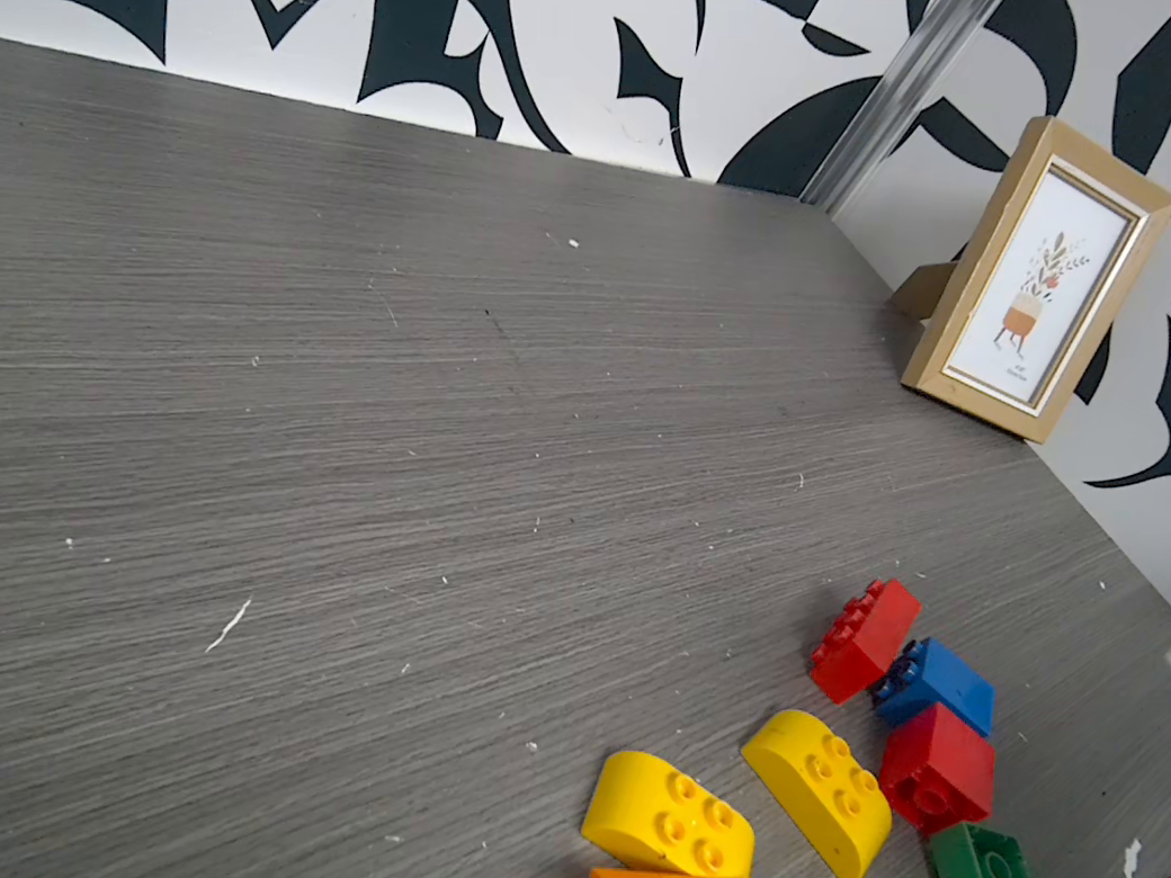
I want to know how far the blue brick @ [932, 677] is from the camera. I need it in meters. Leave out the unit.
0.349
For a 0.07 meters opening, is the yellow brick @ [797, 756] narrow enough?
Yes
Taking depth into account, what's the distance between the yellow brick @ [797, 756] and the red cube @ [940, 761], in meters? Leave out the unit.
0.068
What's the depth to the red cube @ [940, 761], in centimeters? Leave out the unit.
31.8
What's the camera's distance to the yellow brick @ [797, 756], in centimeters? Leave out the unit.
30.3
